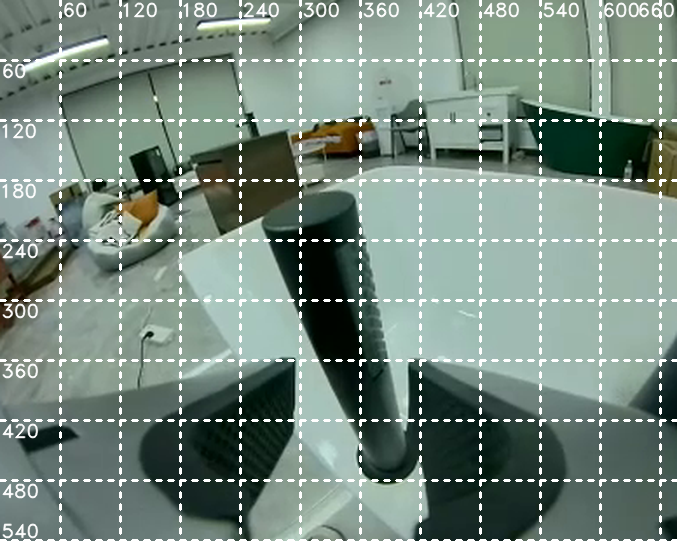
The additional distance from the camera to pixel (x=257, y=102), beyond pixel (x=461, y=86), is 2.13 m.
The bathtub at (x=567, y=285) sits 0.54 m from the camera.
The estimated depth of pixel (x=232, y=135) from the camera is 4.88 m.
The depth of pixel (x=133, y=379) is 1.02 m.
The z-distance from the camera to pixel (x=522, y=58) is 2.01 m.
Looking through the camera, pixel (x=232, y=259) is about 0.53 m away.
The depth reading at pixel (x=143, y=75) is 3.43 m.
